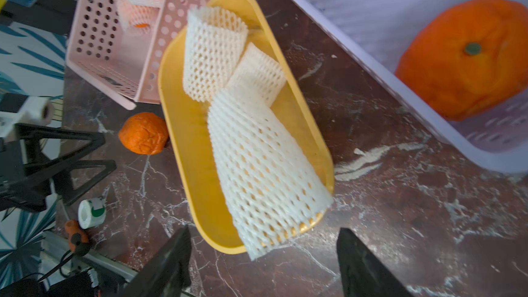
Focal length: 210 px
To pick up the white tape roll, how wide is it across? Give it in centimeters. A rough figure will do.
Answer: approximately 6 cm
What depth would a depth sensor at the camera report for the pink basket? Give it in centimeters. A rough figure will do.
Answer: approximately 44 cm
